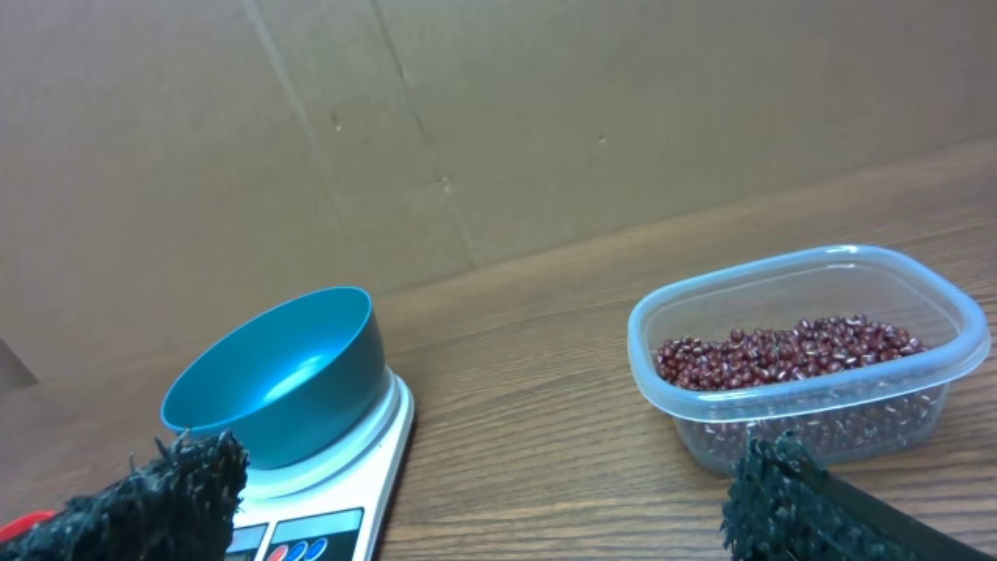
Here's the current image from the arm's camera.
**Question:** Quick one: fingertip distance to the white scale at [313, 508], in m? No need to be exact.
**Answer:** about 0.30 m

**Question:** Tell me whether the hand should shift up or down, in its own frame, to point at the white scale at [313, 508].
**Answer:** down

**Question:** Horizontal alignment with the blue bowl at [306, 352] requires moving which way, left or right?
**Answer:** left

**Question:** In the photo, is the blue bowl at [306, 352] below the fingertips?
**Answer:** no

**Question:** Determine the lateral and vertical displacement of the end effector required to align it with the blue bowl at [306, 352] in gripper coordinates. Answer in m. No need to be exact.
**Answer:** 0.17 m to the left; 0.18 m down

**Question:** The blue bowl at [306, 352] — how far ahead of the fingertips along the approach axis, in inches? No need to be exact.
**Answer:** about 13 in

